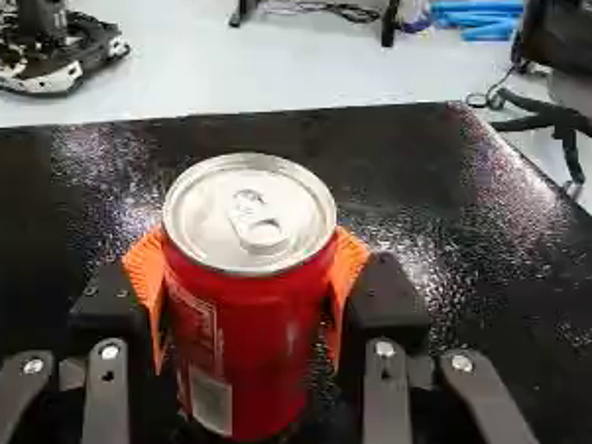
With the gripper opened to 3 cm, will the red soda can at (248, 305) fit between the fingers?
nope

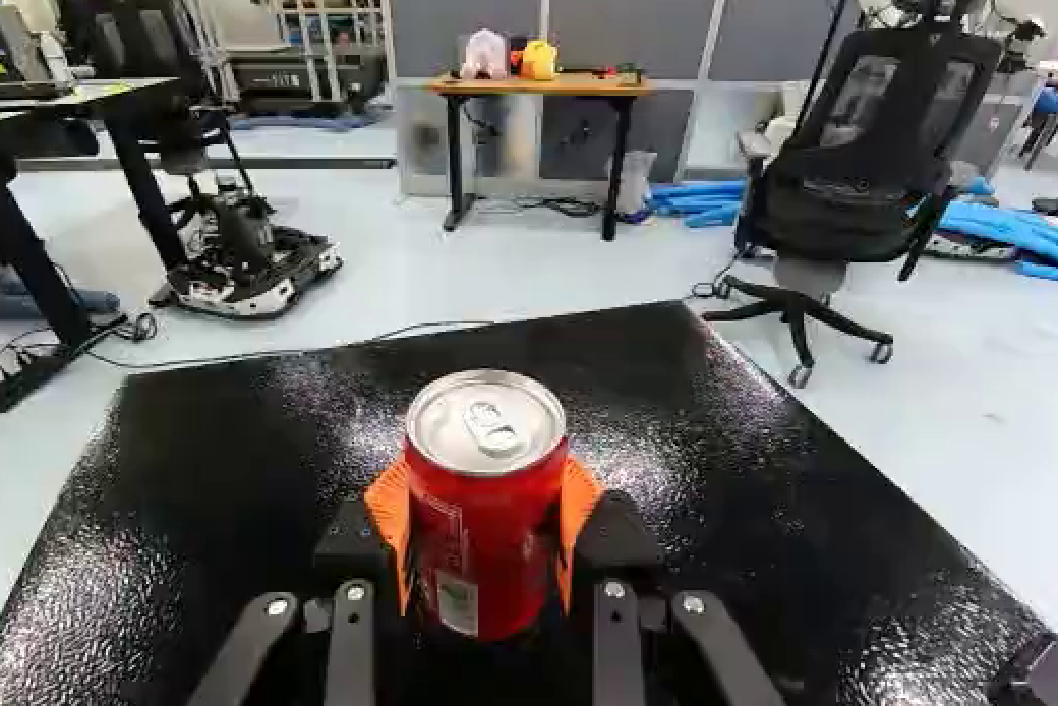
With the gripper opened to 10 cm, will the red can at (485, 515) fit between the fingers?
yep

